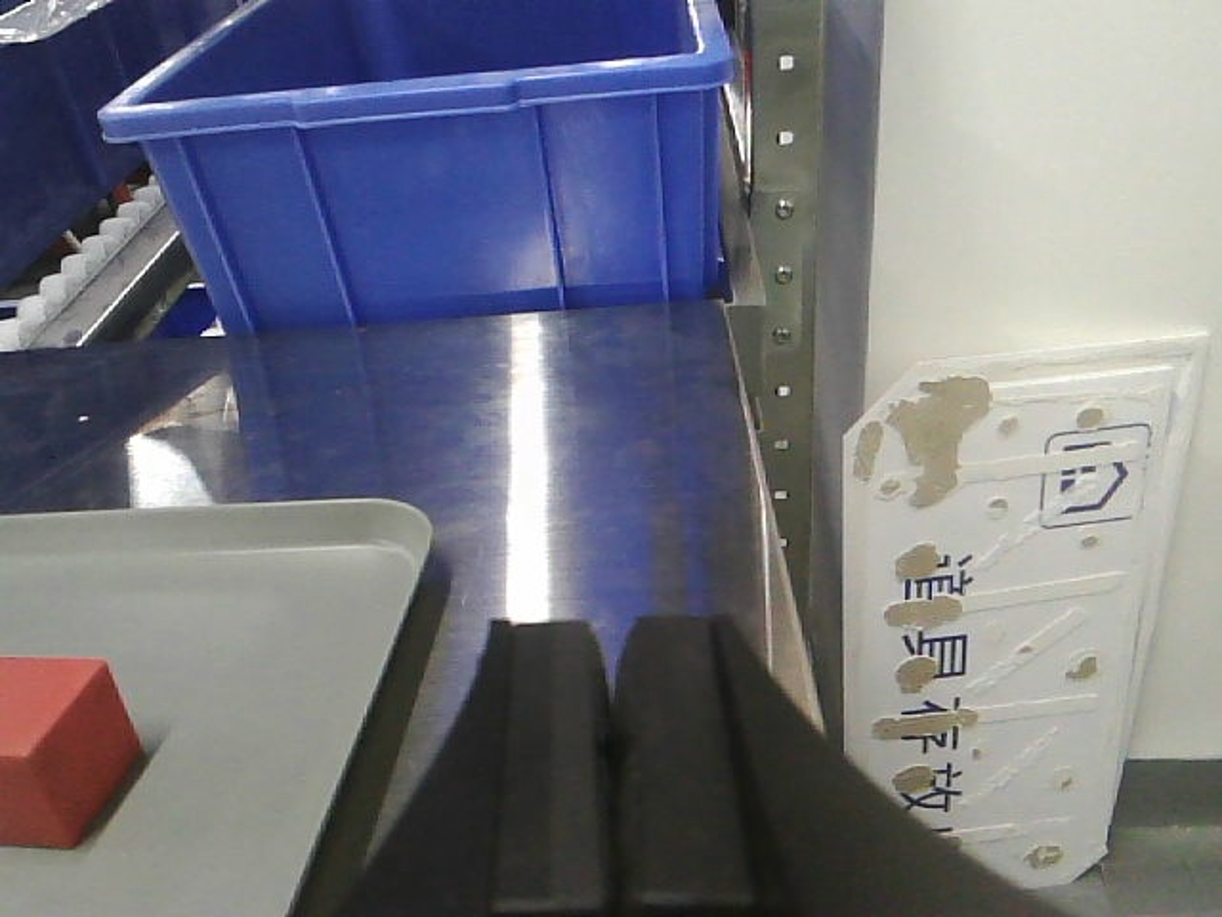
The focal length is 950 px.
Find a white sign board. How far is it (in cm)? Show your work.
Location: (1012, 575)
Opposite edges: (844, 559), (1151, 618)
Size in the image = √((1151 - 844)² + (618 - 559)²) = 313 px
Real size ≈ 31.2 cm
Distance = focal length × real size / size in the image = 950 × 31.2 / 313 = 94.7 cm
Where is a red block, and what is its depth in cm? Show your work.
Location: (58, 747)
Opposite edges: (71, 658), (71, 847)
Size in the image = 847 - 658 = 189 px
Real size ≈ 5.1 cm
Distance = focal length × real size / size in the image = 950 × 5.1 / 189 = 25.6 cm
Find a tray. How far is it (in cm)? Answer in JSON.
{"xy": [193, 669], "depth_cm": 32.3}
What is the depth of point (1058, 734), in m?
0.969
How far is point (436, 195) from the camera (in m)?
0.559
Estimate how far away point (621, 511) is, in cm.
38.5
